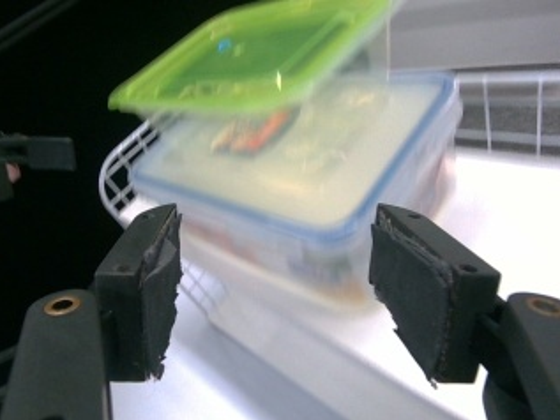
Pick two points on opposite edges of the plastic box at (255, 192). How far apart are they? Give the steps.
Physical size ≈ 18.9 cm
Opposite edges: (144, 195), (446, 188)
Size in pixels = sqrt((446 - 144)^2 + (195 - 188)^2) = 302 px
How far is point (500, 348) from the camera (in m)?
0.066
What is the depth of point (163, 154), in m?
0.275
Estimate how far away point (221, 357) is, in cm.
46.0
